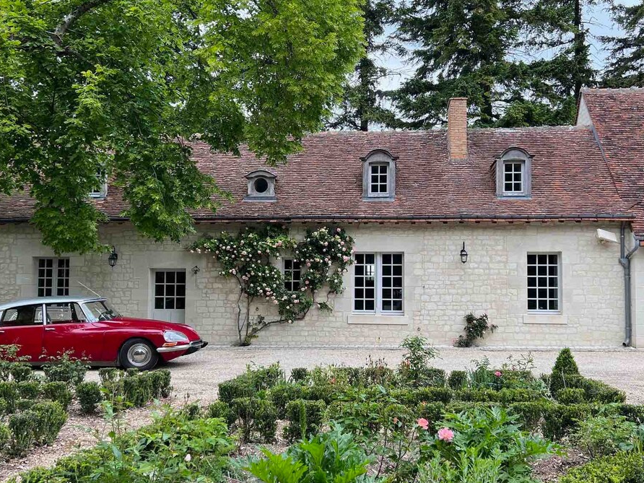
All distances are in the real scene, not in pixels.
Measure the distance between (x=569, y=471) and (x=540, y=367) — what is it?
7.18 m

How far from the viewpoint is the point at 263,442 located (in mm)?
5460

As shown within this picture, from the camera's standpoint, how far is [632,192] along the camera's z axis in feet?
46.5

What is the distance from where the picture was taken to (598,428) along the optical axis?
15.4 ft

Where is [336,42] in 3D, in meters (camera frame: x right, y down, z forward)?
(0.28, -3.96, 11.32)

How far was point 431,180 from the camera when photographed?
15.3 m

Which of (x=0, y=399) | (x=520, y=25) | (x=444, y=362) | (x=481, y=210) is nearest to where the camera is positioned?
(x=0, y=399)

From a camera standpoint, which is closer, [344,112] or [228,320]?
[228,320]

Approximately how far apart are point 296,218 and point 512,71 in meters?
13.4

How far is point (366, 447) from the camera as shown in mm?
4183

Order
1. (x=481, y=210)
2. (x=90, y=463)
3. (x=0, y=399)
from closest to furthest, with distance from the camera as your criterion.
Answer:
(x=90, y=463), (x=0, y=399), (x=481, y=210)

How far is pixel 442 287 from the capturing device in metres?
14.0

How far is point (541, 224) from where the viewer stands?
1380 centimetres

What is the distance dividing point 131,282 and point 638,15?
21581mm

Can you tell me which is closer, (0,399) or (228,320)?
(0,399)

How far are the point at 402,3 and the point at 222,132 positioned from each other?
50.7ft

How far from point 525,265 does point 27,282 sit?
12.9 meters

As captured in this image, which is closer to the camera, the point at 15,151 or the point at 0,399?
the point at 0,399

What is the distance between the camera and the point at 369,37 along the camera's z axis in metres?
25.1

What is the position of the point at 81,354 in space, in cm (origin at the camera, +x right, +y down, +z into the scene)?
(-427, 202, 1008)

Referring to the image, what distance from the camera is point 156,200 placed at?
37.9ft

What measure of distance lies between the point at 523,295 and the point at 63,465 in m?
12.2

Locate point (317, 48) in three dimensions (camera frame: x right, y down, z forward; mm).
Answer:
(-87, -3756, 11110)
